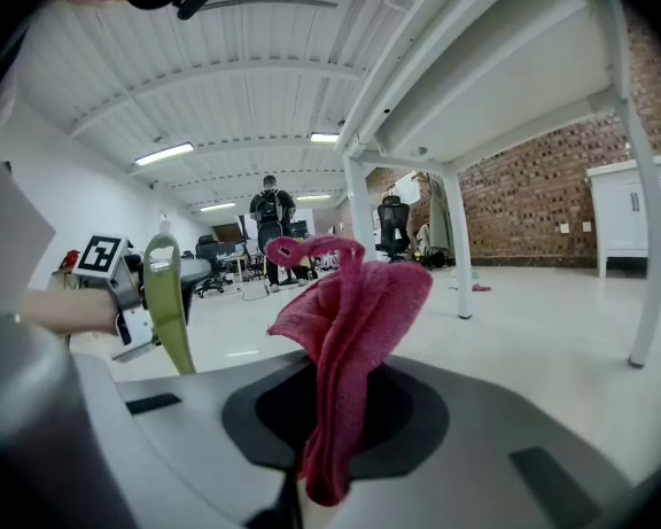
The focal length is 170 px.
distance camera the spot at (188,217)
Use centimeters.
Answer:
479.0 centimeters.
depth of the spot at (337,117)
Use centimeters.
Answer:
263.6 centimeters.
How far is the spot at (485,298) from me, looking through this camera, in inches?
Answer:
32.1 inches.
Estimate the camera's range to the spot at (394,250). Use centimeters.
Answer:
242.4 centimeters.
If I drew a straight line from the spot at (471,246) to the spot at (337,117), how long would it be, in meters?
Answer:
3.162 meters.
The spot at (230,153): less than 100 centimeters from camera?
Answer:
No.
